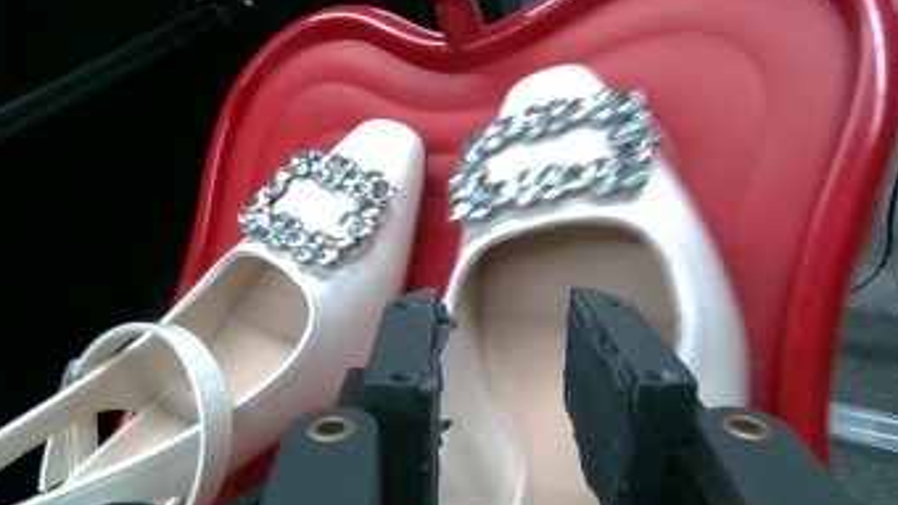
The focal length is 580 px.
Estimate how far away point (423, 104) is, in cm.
24.1
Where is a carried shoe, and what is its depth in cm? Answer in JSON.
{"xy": [268, 331], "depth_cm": 22.6}
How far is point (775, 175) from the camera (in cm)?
16.5
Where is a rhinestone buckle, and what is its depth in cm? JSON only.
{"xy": [320, 247], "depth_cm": 18.8}
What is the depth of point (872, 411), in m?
1.189
